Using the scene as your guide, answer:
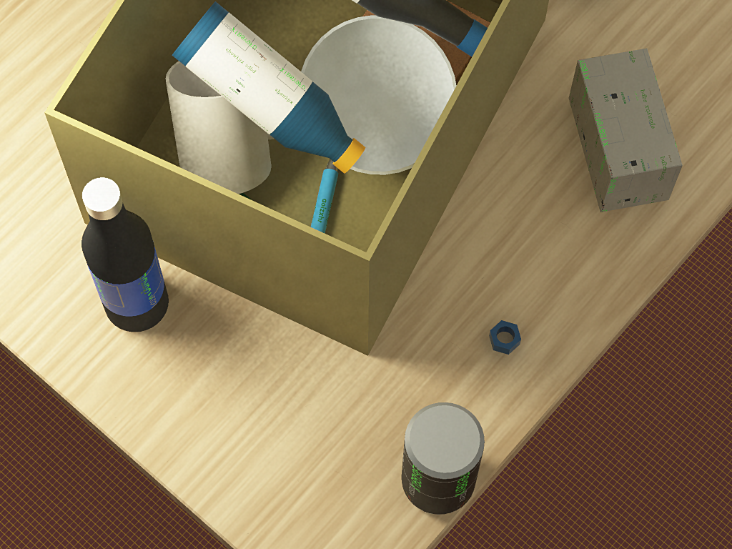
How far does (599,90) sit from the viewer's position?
1556mm

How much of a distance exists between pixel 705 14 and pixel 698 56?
0.161 ft

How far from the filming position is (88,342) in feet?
5.043

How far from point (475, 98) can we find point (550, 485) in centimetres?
101.3

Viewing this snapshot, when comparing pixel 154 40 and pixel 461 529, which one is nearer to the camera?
pixel 154 40

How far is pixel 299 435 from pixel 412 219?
22.7 centimetres

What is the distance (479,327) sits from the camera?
5.067ft

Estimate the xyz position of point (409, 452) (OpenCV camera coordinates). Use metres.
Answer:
(0.036, 0.146, 1.373)

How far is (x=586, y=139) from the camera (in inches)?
62.69

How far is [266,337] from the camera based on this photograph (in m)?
1.540

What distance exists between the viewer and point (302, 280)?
1441mm

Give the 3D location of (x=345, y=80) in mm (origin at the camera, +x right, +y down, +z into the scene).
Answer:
(-19, -184, 1579)

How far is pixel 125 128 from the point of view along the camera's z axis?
5.119 ft

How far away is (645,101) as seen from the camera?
1552 mm

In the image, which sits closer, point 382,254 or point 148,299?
point 382,254

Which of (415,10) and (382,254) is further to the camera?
(415,10)

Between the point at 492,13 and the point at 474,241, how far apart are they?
250 millimetres

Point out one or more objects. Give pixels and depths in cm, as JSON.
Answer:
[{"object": "marker", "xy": [324, 197], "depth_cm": 157.6}, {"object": "box", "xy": [624, 130], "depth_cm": 154.0}]
